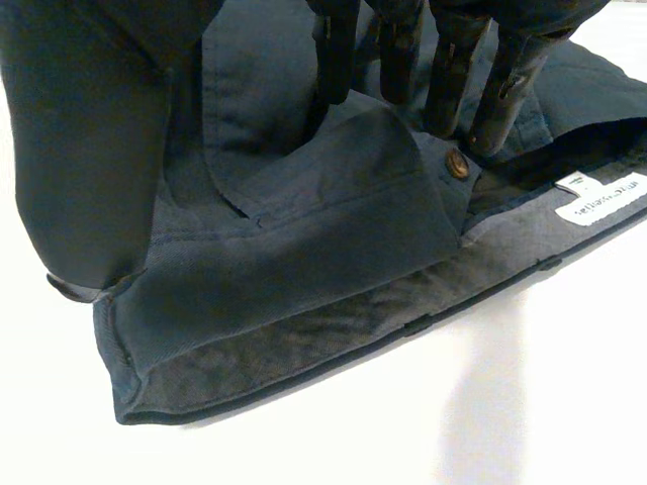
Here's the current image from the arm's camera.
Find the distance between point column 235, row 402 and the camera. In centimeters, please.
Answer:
Around 15.9 centimeters.
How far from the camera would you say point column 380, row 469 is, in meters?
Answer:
Around 0.141 meters.
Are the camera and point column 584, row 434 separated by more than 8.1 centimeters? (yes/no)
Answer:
Yes.
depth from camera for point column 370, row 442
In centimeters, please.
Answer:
Around 14.7 centimeters.
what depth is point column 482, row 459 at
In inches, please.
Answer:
Around 5.4 inches.
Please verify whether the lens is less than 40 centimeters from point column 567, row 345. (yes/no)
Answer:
Yes.
